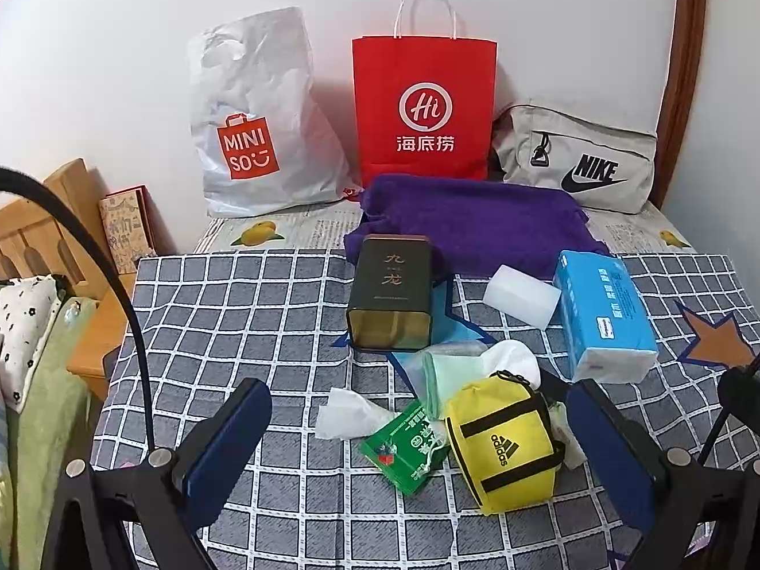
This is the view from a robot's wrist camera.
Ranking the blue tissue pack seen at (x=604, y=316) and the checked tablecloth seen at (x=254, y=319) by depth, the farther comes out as the checked tablecloth.
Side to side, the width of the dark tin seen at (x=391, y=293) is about 3 inches.
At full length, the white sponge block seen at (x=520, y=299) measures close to 3 inches.
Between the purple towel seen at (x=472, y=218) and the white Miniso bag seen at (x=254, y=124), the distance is 14 inches.
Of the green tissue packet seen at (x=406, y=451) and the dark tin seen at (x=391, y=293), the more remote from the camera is the dark tin.
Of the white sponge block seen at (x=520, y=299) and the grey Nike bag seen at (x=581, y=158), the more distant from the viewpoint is the grey Nike bag.
